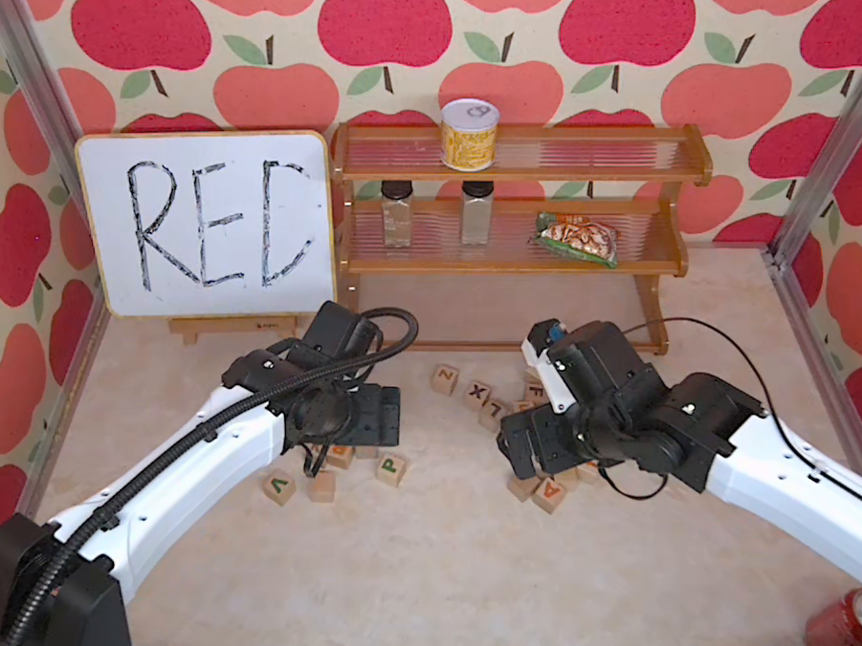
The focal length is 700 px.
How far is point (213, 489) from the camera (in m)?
0.519
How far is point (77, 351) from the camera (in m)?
1.151
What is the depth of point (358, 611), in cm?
84.8
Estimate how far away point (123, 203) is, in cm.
99.4
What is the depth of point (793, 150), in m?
1.106
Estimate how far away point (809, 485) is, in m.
0.485
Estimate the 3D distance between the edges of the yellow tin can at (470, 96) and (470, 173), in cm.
9.9
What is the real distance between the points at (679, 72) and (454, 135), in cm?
39.1
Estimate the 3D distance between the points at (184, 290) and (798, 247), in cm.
103.8
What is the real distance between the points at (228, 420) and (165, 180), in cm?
55.3
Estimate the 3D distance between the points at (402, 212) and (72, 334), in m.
0.624
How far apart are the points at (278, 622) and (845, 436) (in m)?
0.828
